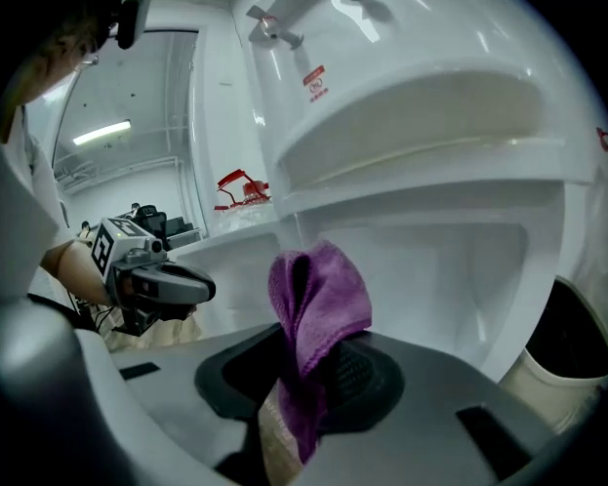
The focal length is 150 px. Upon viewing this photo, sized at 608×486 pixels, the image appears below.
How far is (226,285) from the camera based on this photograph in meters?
0.298

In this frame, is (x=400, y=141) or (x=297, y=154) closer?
(x=400, y=141)

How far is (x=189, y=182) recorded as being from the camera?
298.8 cm

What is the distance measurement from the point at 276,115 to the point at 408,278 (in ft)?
1.211

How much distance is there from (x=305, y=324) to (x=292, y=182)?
0.126m

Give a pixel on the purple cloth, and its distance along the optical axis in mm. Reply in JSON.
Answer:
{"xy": [318, 297], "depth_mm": 88}

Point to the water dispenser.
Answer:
(402, 82)

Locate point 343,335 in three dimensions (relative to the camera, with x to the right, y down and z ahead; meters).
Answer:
(0.021, 0.050, 0.071)

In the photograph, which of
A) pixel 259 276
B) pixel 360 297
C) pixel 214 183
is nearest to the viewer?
pixel 360 297

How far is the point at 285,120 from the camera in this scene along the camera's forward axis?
160mm

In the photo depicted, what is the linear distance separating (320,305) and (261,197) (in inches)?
13.72

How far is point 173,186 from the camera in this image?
2892 mm

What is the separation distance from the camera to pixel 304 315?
0.087 m

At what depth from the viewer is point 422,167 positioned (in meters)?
0.064

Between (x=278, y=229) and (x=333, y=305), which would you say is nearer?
(x=333, y=305)

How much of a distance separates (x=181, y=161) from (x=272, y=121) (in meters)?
4.505

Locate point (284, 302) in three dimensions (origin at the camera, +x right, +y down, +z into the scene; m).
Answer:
(-0.014, 0.041, 0.098)

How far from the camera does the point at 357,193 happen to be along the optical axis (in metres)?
0.101

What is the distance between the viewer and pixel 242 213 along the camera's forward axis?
0.347 meters
